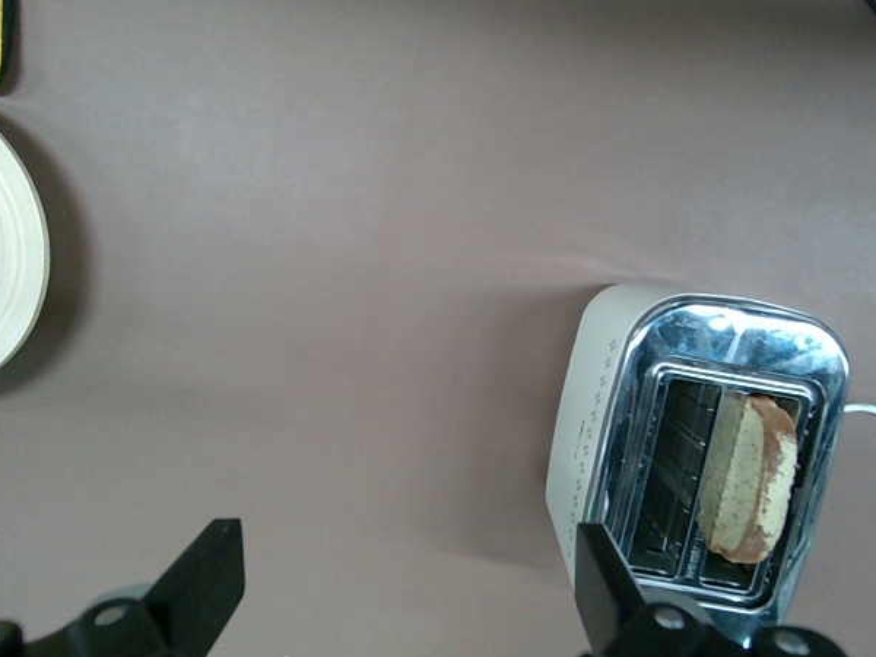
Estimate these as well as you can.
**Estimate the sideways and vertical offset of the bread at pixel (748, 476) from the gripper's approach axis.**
Right: 193 mm, down: 50 mm.

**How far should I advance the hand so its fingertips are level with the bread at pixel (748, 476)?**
171 mm.

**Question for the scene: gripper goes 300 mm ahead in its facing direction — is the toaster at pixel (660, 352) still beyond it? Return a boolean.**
False

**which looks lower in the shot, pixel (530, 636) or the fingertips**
Pixel (530, 636).

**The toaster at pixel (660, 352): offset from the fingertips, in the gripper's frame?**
Right: 147 mm, up: 21 mm, forward: 202 mm.

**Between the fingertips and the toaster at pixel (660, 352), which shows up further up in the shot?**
The toaster at pixel (660, 352).

